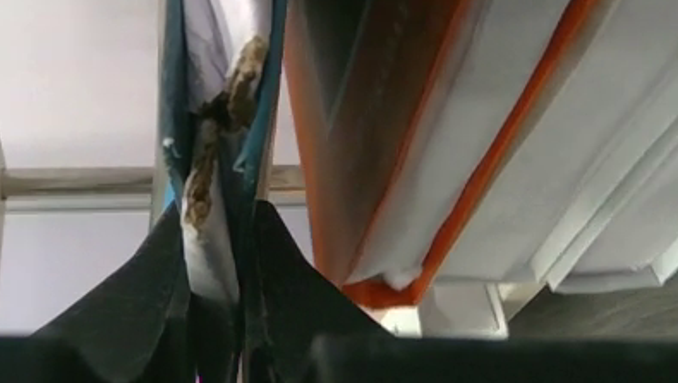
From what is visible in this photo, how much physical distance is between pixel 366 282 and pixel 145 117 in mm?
543

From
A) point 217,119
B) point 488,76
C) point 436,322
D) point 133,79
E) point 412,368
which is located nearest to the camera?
point 412,368

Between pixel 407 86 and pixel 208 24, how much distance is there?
0.08m

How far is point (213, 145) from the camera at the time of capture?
91 mm

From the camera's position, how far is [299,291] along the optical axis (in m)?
0.10

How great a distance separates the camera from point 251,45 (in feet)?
0.28

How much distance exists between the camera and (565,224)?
22.4 cm

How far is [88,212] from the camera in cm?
86.5

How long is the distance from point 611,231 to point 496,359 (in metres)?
0.21

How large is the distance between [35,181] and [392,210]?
39.5 cm

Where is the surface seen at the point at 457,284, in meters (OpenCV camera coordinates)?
(0.037, 0.029, 0.250)

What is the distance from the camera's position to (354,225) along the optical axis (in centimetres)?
22.5

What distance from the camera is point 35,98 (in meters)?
0.67

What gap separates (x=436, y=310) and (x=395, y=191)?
7.06 inches

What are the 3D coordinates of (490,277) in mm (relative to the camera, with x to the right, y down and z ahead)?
(47, 27, 248)

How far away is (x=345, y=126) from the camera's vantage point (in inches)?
8.56

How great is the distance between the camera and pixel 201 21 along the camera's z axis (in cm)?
9.1

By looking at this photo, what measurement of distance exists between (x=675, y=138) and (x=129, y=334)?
160mm

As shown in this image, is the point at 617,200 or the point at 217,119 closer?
the point at 217,119

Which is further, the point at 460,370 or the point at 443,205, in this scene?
the point at 443,205

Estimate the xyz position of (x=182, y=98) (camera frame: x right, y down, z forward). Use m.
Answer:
(-0.020, -0.012, 0.093)

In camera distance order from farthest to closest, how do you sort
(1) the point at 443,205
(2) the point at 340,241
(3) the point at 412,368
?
1. (2) the point at 340,241
2. (1) the point at 443,205
3. (3) the point at 412,368

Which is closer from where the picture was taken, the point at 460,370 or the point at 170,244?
the point at 460,370
